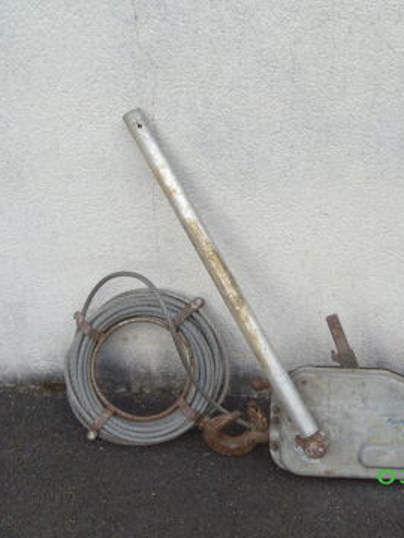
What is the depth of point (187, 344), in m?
1.47
